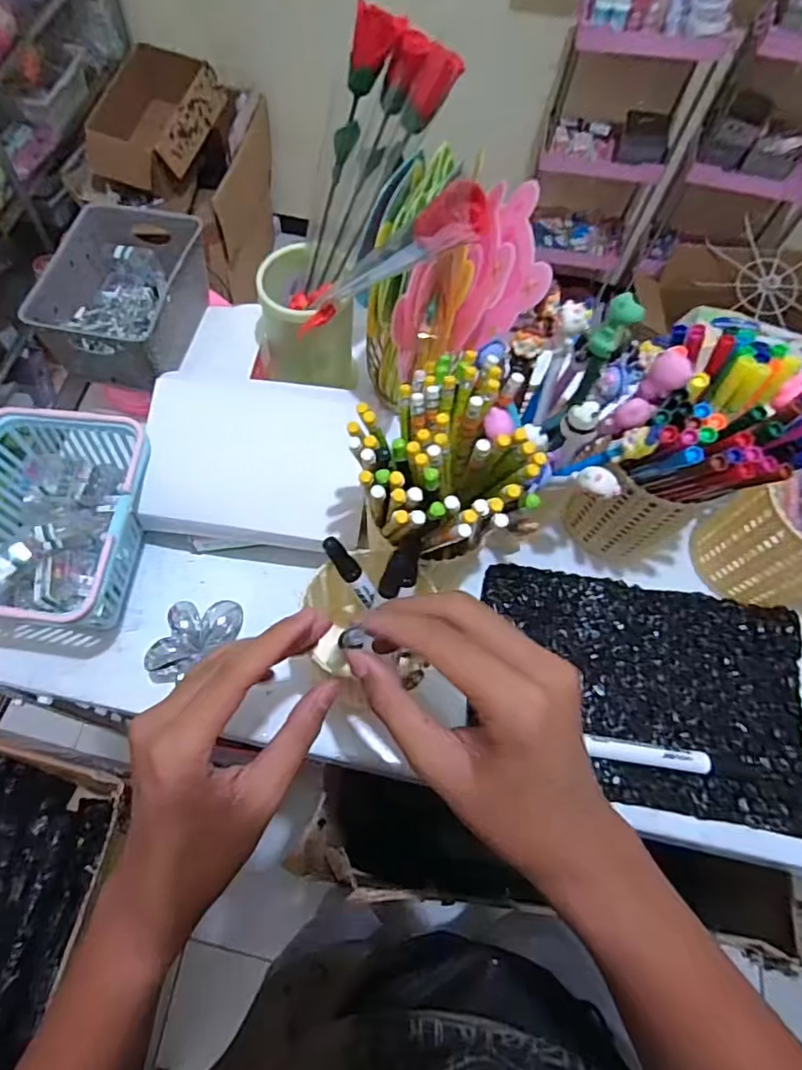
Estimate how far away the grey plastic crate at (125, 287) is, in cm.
50.2
